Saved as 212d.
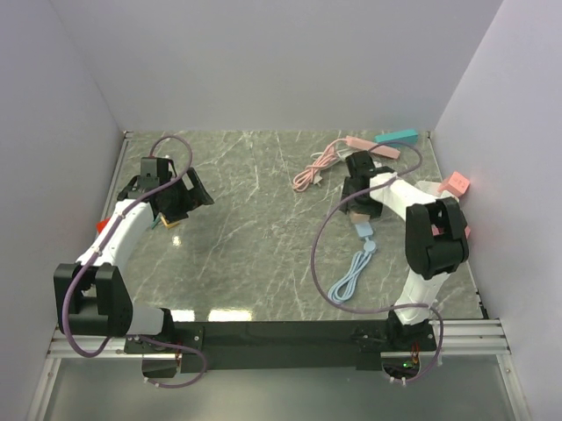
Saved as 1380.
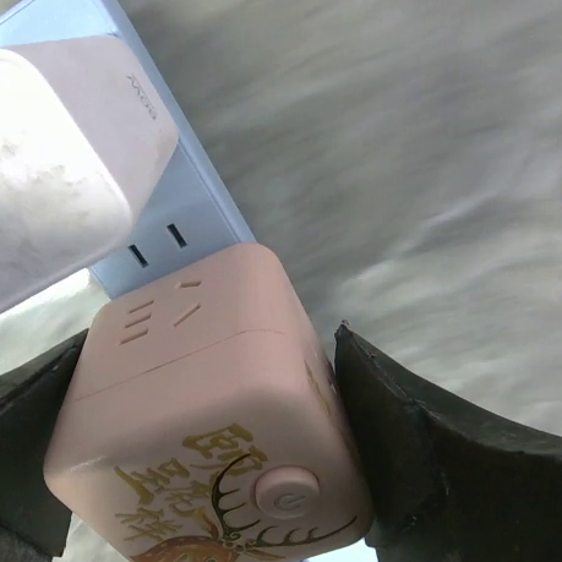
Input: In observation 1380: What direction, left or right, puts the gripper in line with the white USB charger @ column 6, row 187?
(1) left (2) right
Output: (1) left
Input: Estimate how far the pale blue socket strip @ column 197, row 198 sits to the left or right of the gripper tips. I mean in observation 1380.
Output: 0.6cm to the left.
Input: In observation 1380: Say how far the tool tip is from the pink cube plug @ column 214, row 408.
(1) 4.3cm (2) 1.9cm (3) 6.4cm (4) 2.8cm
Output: (3) 6.4cm
